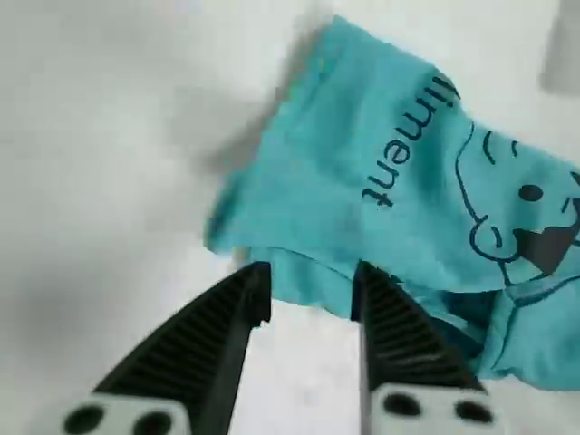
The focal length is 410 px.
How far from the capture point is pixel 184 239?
0.711ft

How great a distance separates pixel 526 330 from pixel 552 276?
31 mm

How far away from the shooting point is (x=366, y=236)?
0.21 meters

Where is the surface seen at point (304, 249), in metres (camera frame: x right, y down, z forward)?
(0.007, 0.016, 0.211)

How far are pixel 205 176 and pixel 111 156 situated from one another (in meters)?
0.05

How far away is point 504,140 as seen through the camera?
20.1 cm

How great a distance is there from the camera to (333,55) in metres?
0.19

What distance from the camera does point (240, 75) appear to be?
19.7 cm

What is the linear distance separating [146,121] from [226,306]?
129 millimetres

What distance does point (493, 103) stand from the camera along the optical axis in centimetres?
20.0

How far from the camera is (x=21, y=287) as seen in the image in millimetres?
221

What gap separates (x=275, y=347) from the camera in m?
0.23

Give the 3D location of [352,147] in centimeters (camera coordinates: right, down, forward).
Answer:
(3.1, -3.5, 20.0)

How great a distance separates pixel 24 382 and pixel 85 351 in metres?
0.04

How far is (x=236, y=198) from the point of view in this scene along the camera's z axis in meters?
0.21

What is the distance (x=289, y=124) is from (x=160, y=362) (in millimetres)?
136

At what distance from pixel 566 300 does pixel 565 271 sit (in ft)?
0.05

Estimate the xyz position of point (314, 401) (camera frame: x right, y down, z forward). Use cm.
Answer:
(1.5, 10.8, 24.3)
